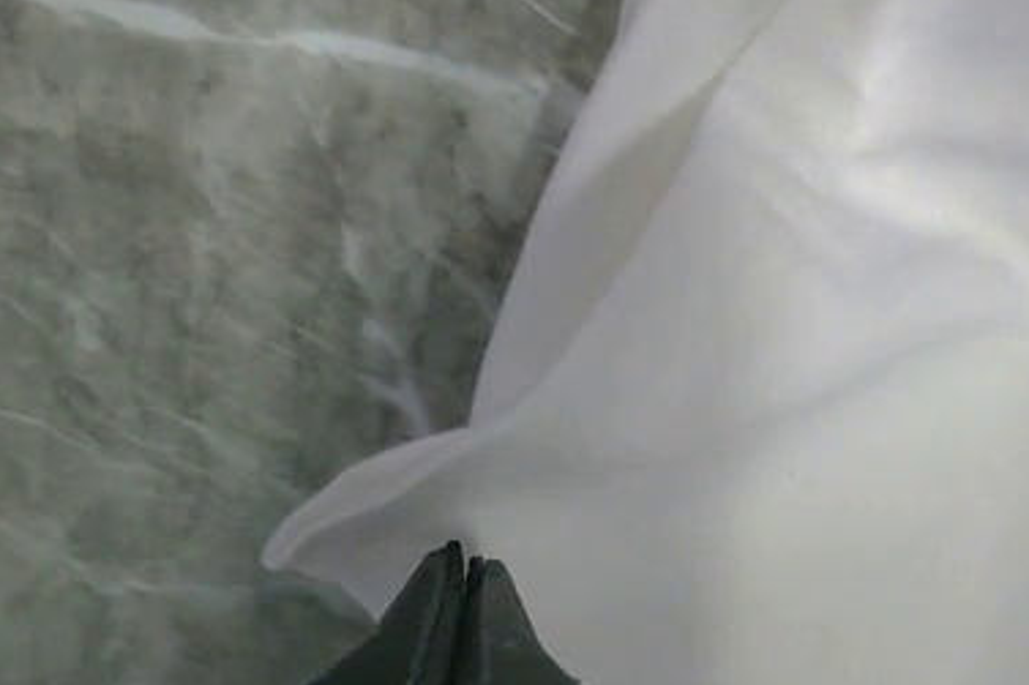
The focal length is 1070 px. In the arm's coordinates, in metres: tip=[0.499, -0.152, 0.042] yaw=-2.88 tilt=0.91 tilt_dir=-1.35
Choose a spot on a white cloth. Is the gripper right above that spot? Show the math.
White cloth: pixel (932, 429)
Where the gripper would land: (468, 569)
Error right in the image ≈ 0.078 m
Error up in the image ≈ 0.025 m
Image right, in the arm's axes = (cos(yaw), sin(yaw)) = (cos(-2.88), sin(-2.88)) = (-0.966, -0.259)
Image up, in the arm's axes = (-sin(yaw), cos(yaw)) = (0.259, -0.966)
Move = error right * image right + error up * image up = 0.078 * (-0.966, -0.259) + 0.025 * (0.259, -0.966) = (-0.069, -0.044) m
Goal = tip + move = (0.499, -0.152) + (-0.069, -0.044) = (0.430, -0.196) m
Length of the move = sqrt((-0.069)^2 + (-0.044)^2) = 0.082 m
Lined up (within 0.02 m)? 0.082 >= 0.02, so no
